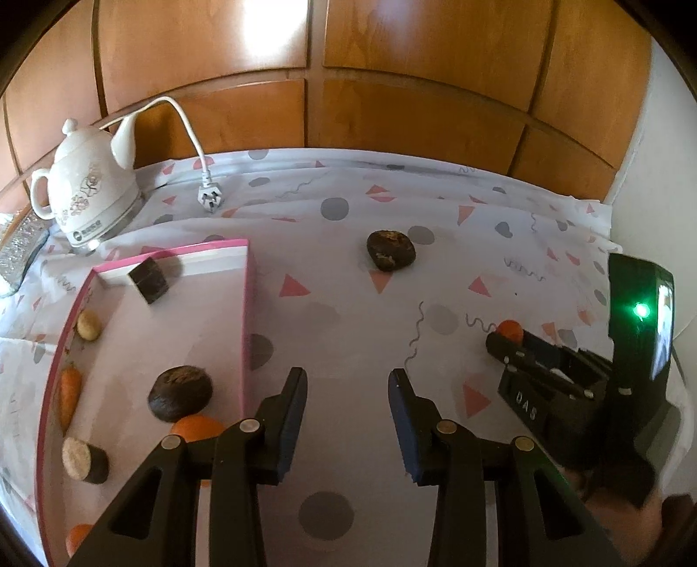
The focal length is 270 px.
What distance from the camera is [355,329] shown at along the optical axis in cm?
19.9

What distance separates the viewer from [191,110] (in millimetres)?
281

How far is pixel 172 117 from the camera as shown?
0.280 meters

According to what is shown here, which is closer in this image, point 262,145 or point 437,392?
point 437,392

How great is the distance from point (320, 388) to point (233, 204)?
0.249 meters

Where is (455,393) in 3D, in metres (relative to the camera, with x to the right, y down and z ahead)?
(0.078, 0.064, 0.173)

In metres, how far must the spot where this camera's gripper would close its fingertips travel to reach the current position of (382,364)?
0.059

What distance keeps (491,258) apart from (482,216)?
0.220 feet

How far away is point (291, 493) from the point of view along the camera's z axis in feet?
0.400

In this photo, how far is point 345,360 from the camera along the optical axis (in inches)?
7.16

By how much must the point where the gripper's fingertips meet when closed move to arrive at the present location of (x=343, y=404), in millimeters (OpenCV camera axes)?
(-2, 29, 31)

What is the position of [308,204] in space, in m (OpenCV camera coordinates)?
(-0.041, -0.108, 0.278)

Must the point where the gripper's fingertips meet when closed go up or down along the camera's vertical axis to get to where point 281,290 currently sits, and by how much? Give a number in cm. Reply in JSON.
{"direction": "up", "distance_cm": 4.6}

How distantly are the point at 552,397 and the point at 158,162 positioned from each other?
57.2cm

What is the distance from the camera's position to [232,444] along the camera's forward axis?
0.214 ft

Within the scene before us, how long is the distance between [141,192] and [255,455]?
1.486ft

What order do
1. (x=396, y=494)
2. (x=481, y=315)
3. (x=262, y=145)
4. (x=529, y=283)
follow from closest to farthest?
(x=396, y=494) → (x=481, y=315) → (x=529, y=283) → (x=262, y=145)

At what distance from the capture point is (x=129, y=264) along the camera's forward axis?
0.191 m

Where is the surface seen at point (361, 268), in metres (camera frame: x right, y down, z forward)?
(0.014, -0.032, 0.242)

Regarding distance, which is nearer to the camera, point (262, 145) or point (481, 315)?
point (481, 315)

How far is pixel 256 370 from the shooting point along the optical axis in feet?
0.555

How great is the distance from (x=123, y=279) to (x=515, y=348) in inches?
13.73

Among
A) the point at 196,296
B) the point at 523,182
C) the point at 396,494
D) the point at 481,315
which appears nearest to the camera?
the point at 396,494

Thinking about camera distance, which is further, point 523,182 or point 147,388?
point 523,182

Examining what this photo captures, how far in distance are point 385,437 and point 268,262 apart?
171mm

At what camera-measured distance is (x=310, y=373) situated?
0.173 metres

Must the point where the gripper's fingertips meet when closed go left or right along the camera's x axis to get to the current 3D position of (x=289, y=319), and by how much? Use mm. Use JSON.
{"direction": "left", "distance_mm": 42}
